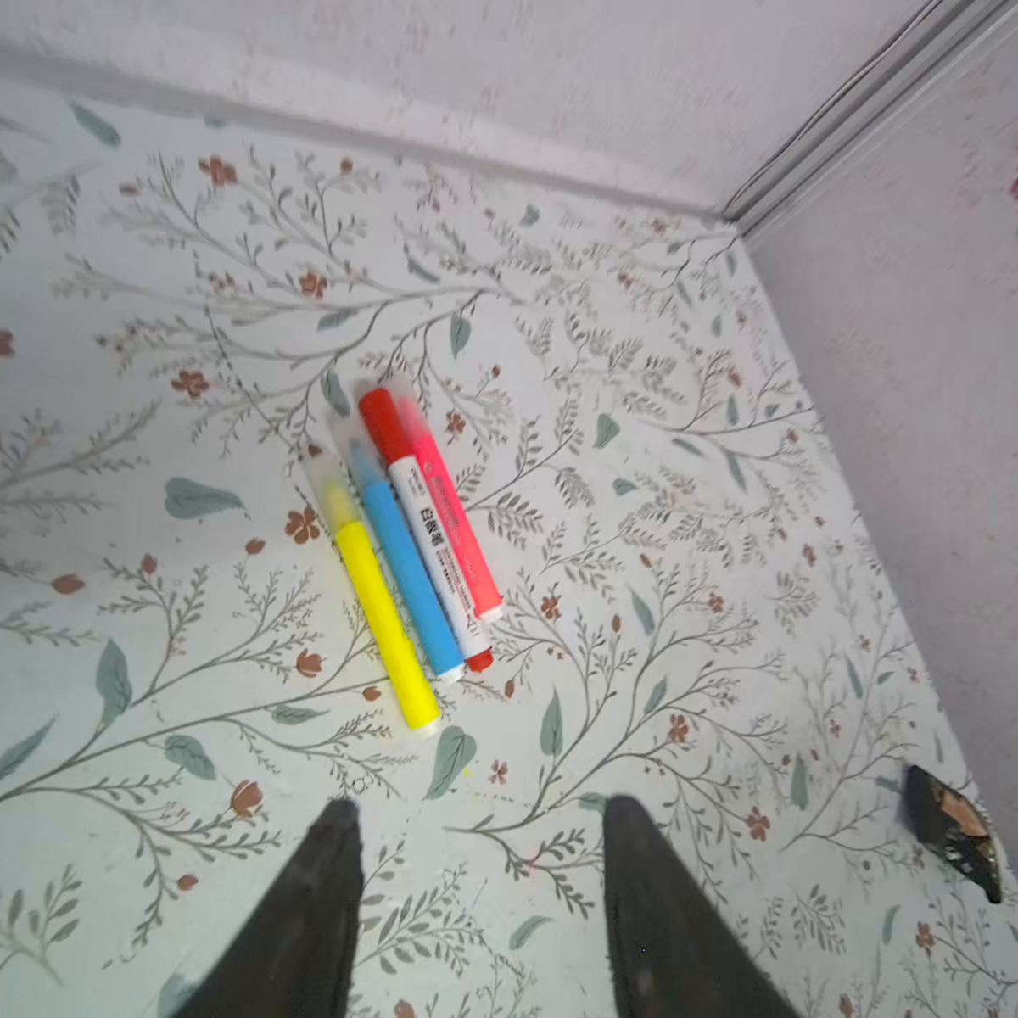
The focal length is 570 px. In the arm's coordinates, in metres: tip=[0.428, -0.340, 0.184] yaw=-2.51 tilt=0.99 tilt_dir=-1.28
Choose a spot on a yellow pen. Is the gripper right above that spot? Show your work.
Yellow pen: pixel (420, 708)
Spot straight below the gripper: (291, 809)
Error right in the picture: about 0.049 m
Error up in the picture: about 0.038 m
Picture right, in the arm's axes = (cos(yaw), sin(yaw)) = (cos(-2.51), sin(-2.51)) = (-0.807, -0.590)
Picture up, in the arm's axes = (-sin(yaw), cos(yaw)) = (0.590, -0.807)
Move = error right * picture right + error up * picture up = 0.049 * (-0.807, -0.590) + 0.038 * (0.590, -0.807) = (-0.017, -0.060) m
Goal = tip + move = (0.428, -0.340) + (-0.017, -0.060) = (0.411, -0.400) m
Length of the move = sqrt((-0.017)^2 + (-0.060)^2) = 0.062 m
Lined up (within 0.02 m)? 0.062 >= 0.02, so no
